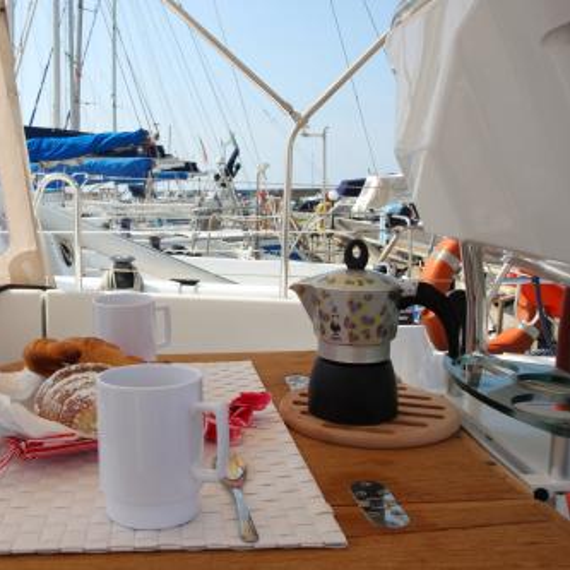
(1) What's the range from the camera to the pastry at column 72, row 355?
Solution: The depth of the pastry at column 72, row 355 is 888 mm.
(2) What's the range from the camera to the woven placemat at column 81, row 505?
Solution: The depth of the woven placemat at column 81, row 505 is 666 mm.
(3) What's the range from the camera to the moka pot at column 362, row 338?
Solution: The depth of the moka pot at column 362, row 338 is 789 mm.
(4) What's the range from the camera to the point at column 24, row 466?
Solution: The depth of the point at column 24, row 466 is 740 mm.
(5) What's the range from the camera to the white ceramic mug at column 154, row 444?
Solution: The depth of the white ceramic mug at column 154, row 444 is 619 mm.
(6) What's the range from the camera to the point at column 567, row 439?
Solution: The depth of the point at column 567, row 439 is 727 mm.
